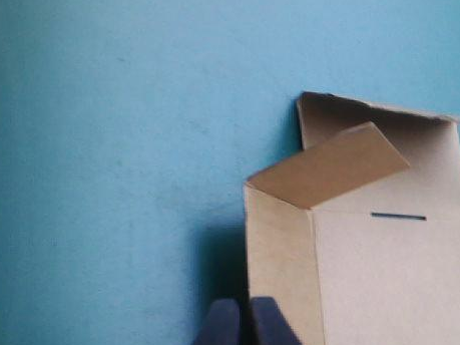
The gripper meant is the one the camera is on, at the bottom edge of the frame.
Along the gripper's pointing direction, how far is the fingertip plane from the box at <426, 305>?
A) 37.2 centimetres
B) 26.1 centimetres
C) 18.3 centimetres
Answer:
B
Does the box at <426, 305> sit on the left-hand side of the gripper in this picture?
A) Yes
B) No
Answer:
B
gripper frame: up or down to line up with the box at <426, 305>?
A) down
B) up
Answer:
A
